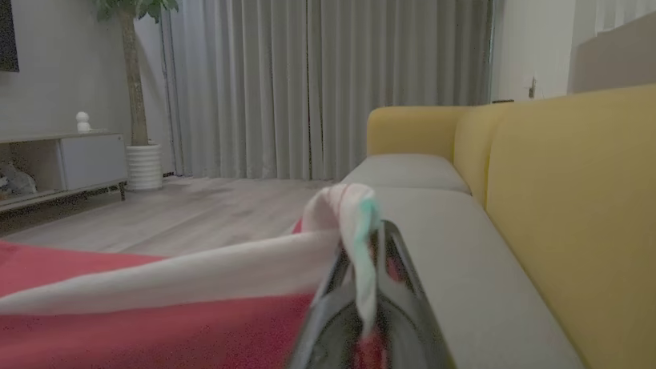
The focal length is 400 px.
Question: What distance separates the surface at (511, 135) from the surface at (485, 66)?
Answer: 2.47m

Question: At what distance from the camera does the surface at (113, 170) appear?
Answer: 2.80m

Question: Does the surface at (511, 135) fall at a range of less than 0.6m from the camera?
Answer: no

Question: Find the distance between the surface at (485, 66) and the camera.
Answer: 3.24m

